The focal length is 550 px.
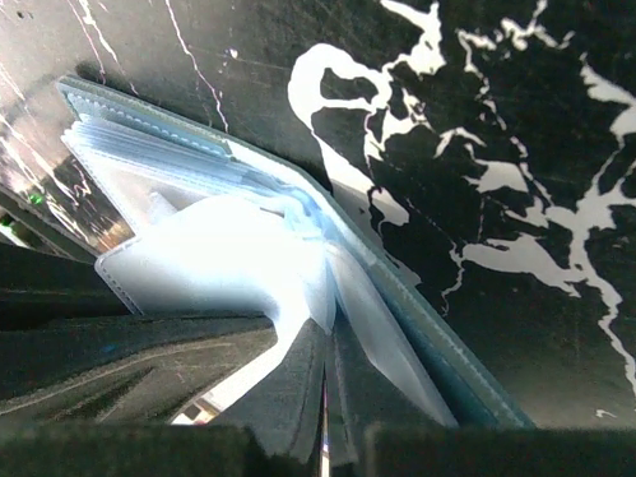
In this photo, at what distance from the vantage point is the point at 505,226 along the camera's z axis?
0.08 m

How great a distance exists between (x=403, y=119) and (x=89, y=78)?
0.296 feet

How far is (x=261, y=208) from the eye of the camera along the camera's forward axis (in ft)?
0.36

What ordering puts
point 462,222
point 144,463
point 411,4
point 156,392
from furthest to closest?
point 156,392 → point 462,222 → point 411,4 → point 144,463

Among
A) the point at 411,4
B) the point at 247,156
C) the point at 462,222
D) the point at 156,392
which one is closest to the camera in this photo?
the point at 411,4

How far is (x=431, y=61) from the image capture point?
66 millimetres

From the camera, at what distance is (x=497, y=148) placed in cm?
7.0

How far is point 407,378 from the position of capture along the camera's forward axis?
97 millimetres

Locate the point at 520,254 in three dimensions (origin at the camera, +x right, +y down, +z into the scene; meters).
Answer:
(0.031, 0.002, 0.083)

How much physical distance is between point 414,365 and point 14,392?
6.7 cm

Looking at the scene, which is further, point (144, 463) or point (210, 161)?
point (210, 161)

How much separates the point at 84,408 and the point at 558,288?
3.78 inches

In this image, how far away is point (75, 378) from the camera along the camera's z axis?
10.1cm

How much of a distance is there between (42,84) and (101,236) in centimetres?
13.5

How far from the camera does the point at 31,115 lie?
0.626 ft

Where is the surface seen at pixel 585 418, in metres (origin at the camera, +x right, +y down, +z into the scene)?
(0.055, 0.037, 0.110)

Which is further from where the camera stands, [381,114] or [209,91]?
[209,91]

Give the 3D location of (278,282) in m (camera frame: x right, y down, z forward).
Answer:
(-0.009, 0.010, 0.126)

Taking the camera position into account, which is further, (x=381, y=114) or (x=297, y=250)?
(x=297, y=250)

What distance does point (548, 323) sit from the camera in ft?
0.30

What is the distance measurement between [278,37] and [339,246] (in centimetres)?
3.9

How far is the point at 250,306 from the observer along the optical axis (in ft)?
0.46
